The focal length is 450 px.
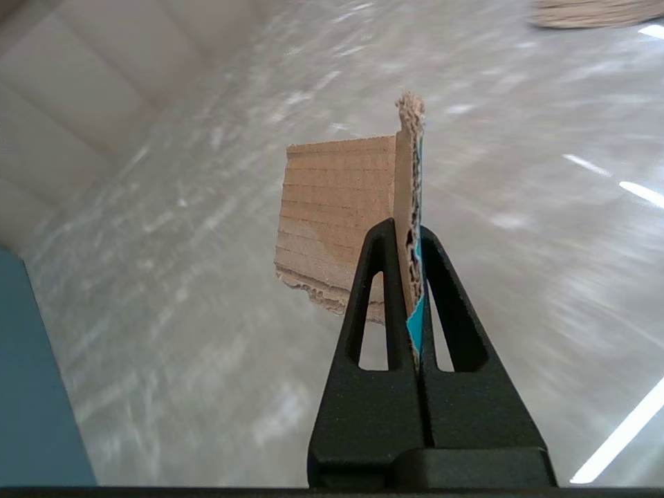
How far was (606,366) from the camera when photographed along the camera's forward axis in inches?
7.78

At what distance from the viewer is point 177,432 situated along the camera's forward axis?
28.3cm

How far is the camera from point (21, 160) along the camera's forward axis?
1.467 feet

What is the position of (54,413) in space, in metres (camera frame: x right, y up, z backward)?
(-0.188, -0.112, -0.316)

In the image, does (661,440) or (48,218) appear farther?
(48,218)

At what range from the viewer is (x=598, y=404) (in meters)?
0.19

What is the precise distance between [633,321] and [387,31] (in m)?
0.31

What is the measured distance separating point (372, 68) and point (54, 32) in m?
0.28

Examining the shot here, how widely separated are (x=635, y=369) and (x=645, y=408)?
0.02m

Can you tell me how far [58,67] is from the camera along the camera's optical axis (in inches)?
16.82

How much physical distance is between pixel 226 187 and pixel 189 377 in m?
0.16

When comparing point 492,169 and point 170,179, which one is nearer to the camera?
point 492,169

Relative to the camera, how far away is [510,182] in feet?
0.87

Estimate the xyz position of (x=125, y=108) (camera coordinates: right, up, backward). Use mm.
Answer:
(-211, 144, -478)

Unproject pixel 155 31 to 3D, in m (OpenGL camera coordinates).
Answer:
(-0.174, 0.214, -0.457)

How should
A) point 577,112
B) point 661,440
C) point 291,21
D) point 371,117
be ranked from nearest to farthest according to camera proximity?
point 661,440, point 577,112, point 371,117, point 291,21

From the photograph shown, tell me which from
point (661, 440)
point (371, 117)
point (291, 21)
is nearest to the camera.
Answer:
point (661, 440)

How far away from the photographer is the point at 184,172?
0.42 meters

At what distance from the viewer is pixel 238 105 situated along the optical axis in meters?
0.44

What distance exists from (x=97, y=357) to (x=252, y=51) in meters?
0.33

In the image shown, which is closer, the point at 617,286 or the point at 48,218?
the point at 617,286

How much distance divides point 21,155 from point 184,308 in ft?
0.83

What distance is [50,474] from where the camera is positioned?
10.50 inches
